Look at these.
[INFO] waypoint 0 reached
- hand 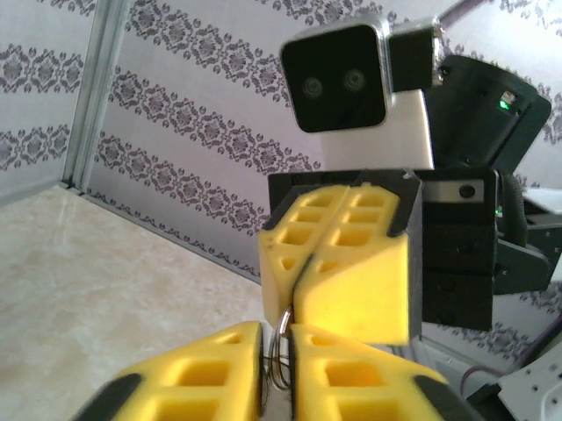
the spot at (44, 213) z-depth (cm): 56.6
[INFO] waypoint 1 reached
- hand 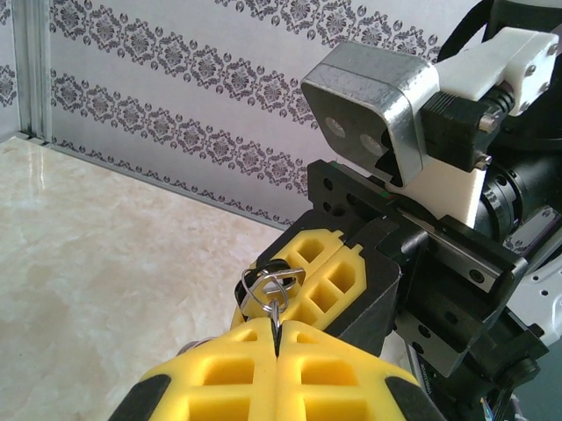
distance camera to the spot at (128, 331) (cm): 37.6
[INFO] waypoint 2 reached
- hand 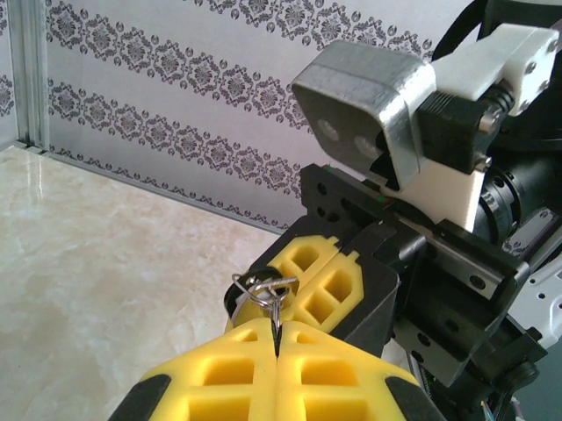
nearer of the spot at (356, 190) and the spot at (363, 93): spot at (363, 93)
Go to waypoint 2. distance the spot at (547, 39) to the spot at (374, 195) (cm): 7.7
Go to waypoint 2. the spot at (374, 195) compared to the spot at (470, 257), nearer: spot at (470, 257)
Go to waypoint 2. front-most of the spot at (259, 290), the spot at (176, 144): spot at (259, 290)
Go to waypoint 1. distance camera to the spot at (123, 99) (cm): 63.3
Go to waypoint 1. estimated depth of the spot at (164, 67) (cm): 59.5
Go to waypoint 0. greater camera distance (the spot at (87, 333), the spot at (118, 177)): spot at (118, 177)
